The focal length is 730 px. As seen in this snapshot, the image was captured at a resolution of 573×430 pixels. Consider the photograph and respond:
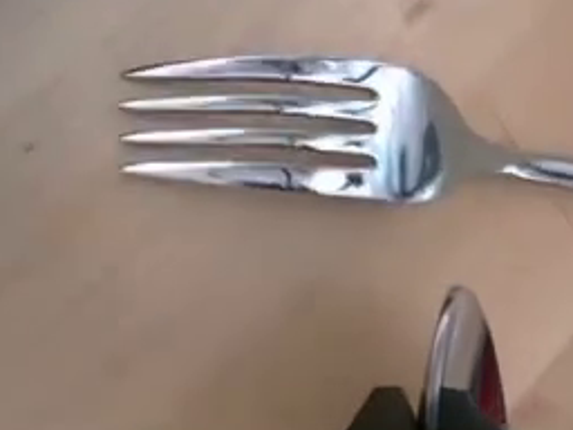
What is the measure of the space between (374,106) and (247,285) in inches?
1.39

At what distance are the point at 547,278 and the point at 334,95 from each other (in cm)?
5.4

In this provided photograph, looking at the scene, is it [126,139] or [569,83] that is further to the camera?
[569,83]

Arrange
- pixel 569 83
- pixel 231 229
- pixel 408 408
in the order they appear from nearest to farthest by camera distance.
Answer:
pixel 408 408 → pixel 231 229 → pixel 569 83

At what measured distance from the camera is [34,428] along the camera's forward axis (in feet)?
0.340

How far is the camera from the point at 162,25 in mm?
112

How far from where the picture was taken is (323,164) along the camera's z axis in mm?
118

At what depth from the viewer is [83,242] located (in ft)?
0.351

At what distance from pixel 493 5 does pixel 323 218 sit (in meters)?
0.050

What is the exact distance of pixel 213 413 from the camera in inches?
4.41

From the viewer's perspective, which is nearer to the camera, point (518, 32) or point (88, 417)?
point (88, 417)

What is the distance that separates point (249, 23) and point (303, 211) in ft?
0.098

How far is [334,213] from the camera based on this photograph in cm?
12.0

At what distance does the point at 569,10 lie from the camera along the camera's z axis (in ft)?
0.448

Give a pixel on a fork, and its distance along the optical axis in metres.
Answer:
[374, 128], 0.118 metres

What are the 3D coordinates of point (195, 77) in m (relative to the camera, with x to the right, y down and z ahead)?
(-0.013, -0.020, 0.112)

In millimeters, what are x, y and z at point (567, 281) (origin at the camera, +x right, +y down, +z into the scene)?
(54, 13, 135)

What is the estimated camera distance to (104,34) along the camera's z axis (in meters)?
0.109
